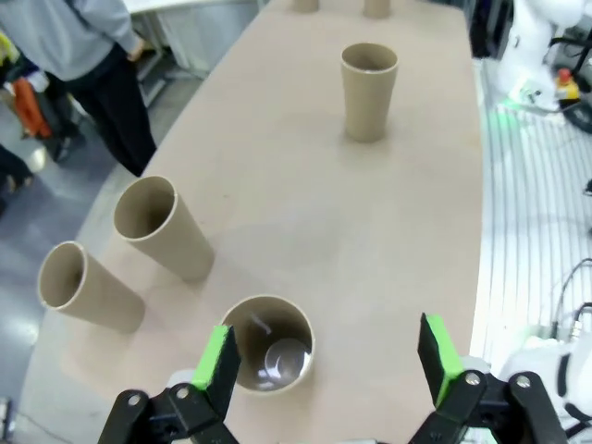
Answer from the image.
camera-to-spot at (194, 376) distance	10.0 cm
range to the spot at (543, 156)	67.8 cm
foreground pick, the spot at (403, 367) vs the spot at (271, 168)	The spot at (403, 367)
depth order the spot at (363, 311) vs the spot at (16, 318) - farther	The spot at (16, 318)
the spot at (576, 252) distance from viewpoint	55.8 cm
